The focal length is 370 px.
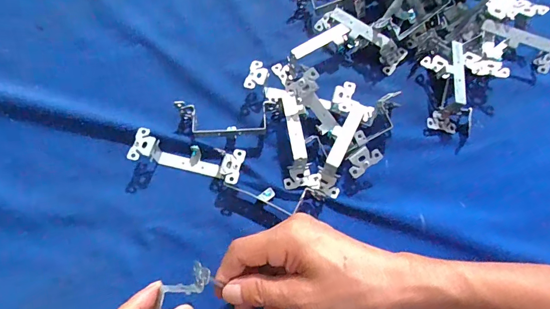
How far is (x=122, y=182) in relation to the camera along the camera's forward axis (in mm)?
358

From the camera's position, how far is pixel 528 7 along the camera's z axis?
1.210 feet

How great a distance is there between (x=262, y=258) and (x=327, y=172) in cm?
12.0

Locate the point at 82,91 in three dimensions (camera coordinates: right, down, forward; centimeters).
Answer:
(-20.9, -6.8, 39.8)

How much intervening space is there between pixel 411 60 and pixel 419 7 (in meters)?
0.06

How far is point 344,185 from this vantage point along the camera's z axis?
34.8 cm

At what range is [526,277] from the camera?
0.855ft

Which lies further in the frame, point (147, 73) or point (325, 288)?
point (147, 73)

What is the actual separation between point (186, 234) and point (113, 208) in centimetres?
7.6

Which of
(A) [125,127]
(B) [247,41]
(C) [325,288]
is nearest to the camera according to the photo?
(C) [325,288]

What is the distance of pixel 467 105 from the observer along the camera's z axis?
35.4 cm

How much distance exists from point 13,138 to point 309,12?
0.34 m

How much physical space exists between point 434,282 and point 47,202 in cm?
34.6

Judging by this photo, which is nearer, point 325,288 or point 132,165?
point 325,288

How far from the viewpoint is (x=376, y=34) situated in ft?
1.23

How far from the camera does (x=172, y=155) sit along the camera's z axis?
1.198 ft

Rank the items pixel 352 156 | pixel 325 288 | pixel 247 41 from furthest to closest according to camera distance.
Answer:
pixel 247 41 > pixel 352 156 > pixel 325 288

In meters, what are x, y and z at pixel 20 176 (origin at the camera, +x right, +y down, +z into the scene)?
(-0.251, 0.022, 0.361)

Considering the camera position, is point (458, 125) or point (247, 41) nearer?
point (458, 125)

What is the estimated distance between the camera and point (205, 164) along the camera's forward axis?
14.27 inches

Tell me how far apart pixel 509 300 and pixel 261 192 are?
20.9 cm

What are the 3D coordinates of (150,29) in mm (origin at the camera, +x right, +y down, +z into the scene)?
(-143, -144, 422)

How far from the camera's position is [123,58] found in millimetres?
414
